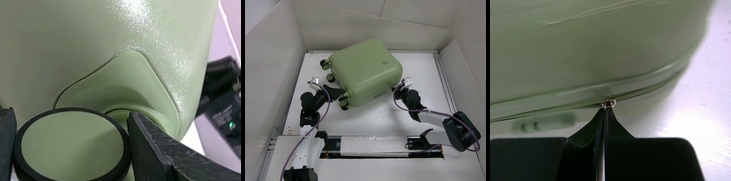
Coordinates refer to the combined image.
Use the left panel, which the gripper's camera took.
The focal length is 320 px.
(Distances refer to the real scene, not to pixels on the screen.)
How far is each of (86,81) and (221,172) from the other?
116mm

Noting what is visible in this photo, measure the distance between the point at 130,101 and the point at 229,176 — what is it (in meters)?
0.115

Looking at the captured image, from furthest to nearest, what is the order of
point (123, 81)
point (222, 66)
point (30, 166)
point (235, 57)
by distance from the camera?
point (235, 57) → point (222, 66) → point (123, 81) → point (30, 166)

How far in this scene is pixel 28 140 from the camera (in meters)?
0.134

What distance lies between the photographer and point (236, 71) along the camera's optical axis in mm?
442

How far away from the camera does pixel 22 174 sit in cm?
12.2

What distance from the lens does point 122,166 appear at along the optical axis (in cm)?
13.1

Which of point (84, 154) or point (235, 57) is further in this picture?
point (235, 57)

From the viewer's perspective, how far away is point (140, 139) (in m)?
0.121

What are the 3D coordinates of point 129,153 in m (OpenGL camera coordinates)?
(0.004, -0.027, -0.137)

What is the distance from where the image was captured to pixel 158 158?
9.4cm

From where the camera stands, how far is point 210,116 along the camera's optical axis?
452 mm

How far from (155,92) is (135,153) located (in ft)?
0.234

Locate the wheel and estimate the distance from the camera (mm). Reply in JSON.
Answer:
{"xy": [71, 151], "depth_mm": 134}

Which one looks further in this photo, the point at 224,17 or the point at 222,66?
the point at 224,17

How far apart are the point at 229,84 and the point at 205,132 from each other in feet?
1.618

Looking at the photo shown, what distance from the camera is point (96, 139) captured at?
0.464ft

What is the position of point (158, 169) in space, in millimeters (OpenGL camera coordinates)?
(11, -23, -94)
